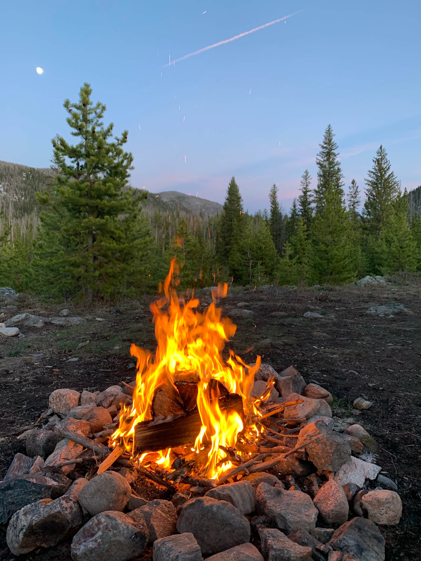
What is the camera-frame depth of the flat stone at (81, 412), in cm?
330.5
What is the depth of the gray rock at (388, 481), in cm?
243.8
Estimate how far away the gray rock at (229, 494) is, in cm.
213.1
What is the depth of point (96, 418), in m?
3.102
